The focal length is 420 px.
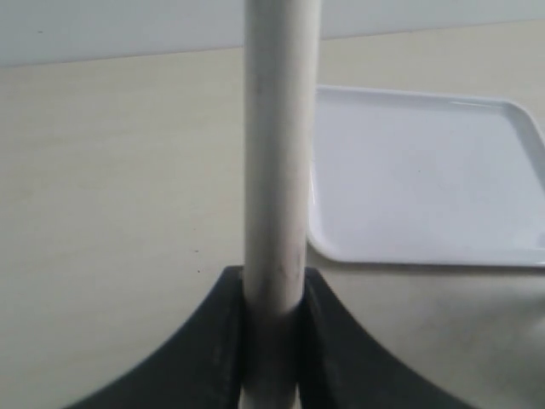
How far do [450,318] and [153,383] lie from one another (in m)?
0.311

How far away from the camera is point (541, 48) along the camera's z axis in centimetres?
55.5

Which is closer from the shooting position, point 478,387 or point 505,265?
point 478,387

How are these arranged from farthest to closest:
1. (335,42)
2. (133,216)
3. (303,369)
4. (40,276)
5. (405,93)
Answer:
(335,42), (405,93), (133,216), (40,276), (303,369)

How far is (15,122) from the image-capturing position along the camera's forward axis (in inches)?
14.26

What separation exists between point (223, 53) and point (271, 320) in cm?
40.4

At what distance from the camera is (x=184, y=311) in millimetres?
295

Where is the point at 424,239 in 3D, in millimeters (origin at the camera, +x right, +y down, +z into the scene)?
(130, 45, 357)

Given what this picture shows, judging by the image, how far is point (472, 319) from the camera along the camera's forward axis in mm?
324

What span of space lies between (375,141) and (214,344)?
1.193 ft

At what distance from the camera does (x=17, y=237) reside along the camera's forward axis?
307 mm

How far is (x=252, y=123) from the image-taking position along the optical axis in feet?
0.253

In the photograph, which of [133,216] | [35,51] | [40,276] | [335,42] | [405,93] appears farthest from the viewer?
[335,42]

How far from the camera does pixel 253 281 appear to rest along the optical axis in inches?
3.46

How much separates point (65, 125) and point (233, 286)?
0.326m

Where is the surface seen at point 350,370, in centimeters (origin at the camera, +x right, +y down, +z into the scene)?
(1.3, 3.0, 6.9)

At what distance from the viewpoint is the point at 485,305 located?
1.092 feet

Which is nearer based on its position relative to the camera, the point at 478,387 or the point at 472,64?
the point at 478,387

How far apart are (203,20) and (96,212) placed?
0.732 feet

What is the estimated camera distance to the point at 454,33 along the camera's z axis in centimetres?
54.5

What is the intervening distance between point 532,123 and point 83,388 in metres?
0.477

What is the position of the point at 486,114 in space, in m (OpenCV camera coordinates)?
(0.233, -0.077, 0.456)

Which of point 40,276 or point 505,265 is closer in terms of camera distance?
point 40,276
